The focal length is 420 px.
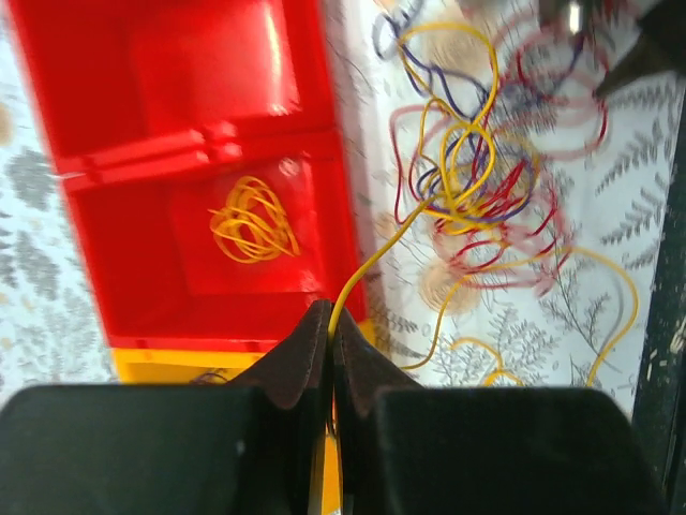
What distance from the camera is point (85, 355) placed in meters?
0.433

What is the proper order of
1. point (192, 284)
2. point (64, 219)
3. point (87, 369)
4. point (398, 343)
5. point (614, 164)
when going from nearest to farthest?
1. point (614, 164)
2. point (398, 343)
3. point (192, 284)
4. point (64, 219)
5. point (87, 369)

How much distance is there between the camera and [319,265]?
0.258m

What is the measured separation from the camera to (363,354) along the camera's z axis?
0.311 ft

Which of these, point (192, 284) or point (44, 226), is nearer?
point (192, 284)

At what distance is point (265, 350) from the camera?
246 millimetres

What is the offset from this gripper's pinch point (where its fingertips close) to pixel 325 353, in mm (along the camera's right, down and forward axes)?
(-1, 3, -54)

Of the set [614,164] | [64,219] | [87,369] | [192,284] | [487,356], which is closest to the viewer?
[614,164]

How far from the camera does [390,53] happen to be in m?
0.251

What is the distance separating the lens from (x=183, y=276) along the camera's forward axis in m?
0.348

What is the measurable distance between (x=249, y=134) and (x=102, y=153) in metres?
0.098

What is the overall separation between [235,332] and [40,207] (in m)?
0.272

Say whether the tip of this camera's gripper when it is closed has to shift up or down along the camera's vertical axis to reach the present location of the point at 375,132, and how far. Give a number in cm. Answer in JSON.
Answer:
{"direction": "up", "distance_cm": 10.0}

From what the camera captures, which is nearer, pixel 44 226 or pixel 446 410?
pixel 446 410

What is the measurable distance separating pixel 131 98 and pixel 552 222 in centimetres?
30.5

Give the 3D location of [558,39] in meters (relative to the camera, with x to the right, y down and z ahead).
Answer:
(0.119, -0.117, 0.220)

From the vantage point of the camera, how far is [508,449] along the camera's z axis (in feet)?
0.102

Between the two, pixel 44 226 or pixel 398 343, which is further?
pixel 44 226

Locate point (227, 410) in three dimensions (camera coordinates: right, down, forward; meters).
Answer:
(-0.008, 0.012, 0.033)

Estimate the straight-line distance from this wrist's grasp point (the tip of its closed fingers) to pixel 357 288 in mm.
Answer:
117

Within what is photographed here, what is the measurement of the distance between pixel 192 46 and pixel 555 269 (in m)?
0.284

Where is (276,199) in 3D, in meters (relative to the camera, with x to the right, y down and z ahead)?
(-0.041, -0.044, 0.296)

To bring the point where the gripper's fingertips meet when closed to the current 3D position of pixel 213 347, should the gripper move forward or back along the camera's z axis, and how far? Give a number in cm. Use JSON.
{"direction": "forward", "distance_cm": 11.0}

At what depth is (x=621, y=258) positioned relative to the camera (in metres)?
0.238

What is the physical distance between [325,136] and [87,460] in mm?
227

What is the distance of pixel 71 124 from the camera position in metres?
0.268

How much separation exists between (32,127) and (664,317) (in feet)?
1.647
